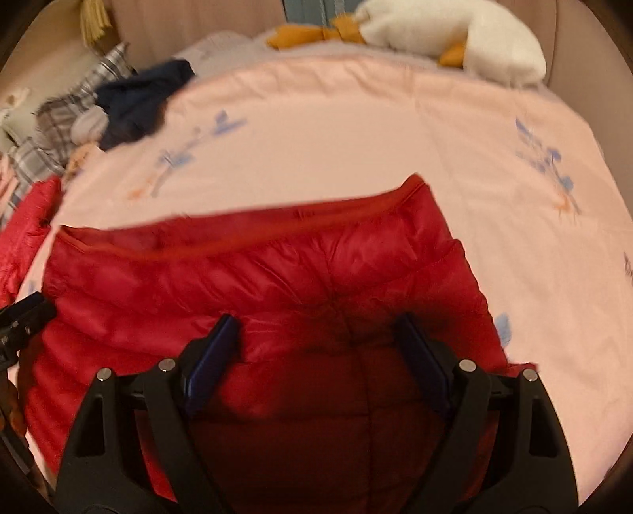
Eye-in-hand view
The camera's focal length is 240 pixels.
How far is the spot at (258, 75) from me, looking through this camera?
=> Roughly 36.3 cm.
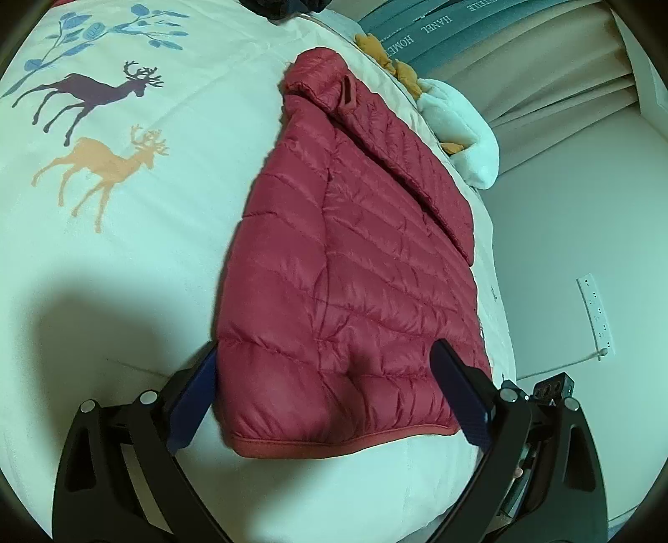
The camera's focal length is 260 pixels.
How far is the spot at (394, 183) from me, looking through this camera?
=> Roughly 28.9 cm.
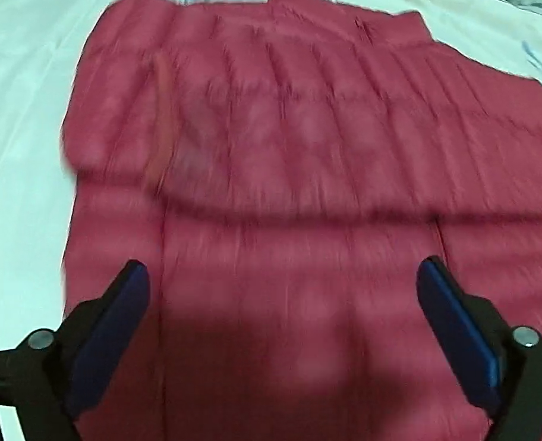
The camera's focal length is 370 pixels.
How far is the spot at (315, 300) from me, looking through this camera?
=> Roughly 18.0 cm.
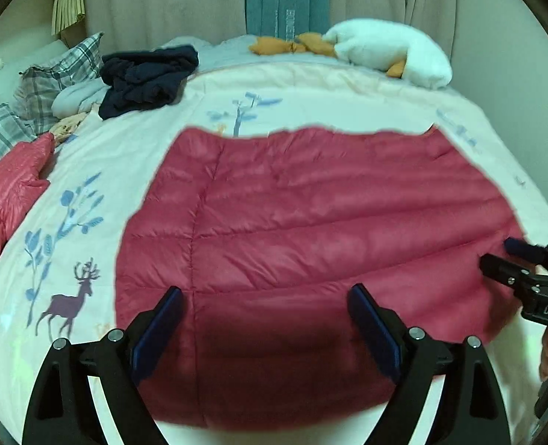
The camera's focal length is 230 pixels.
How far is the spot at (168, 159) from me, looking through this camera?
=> Roughly 19.5 cm.
